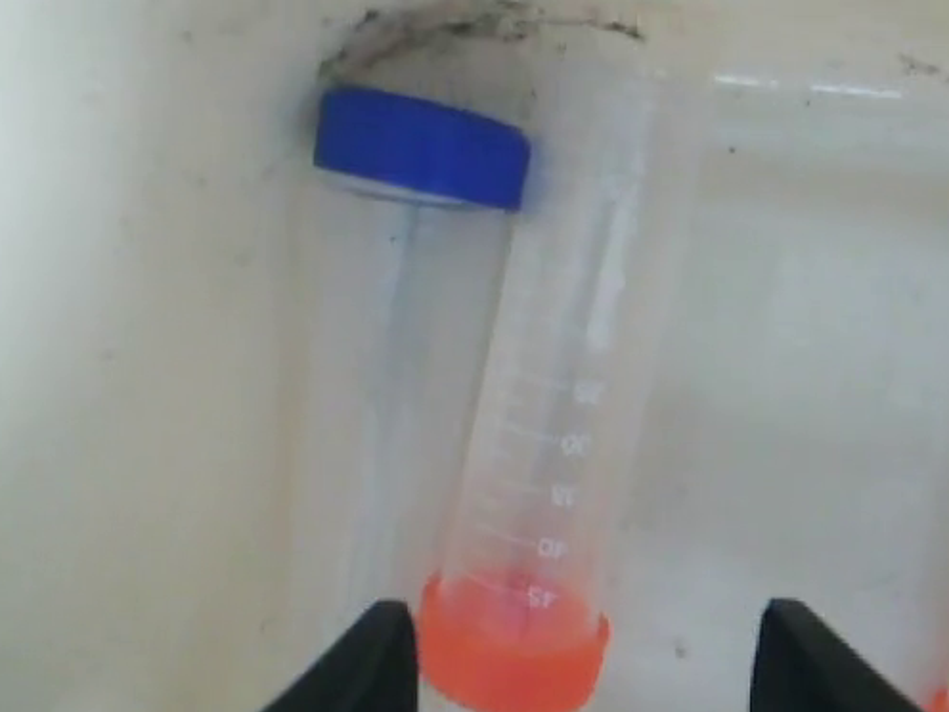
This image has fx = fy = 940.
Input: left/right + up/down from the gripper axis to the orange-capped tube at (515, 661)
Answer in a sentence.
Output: It's 0.5 inches to the left and 0.8 inches down in the gripper's frame.
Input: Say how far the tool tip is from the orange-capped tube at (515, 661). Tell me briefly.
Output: Estimated at 1.6 inches.
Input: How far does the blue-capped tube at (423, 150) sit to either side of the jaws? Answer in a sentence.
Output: I'd say 0.9 inches to the left.
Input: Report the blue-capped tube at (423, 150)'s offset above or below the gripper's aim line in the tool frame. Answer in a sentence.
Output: In the end effector's frame, the vertical correction needed to align with the blue-capped tube at (423, 150) is 2.4 inches up.
